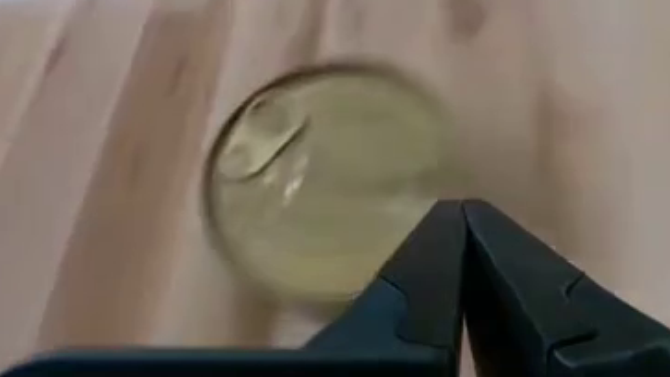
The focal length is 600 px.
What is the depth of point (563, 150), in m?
0.226
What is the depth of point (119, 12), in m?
0.292
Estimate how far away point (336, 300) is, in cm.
20.6
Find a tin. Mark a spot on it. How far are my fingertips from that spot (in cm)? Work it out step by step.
Where the fingertips would meet: at (466, 229), depth ≈ 11.0 cm
Tin: at (325, 174), depth ≈ 23.2 cm
Forward = object depth - fingertip depth = 23.2 - 11.0 = 12.2 cm
Right of the fingertips ≈ -4.3 cm
Down from the fingertips ≈ 0.0 cm
Straight-line distance = √(forward² + right² + down²) = √(12.2² + (-4.3)² + 0.0²) = 12.9 cm
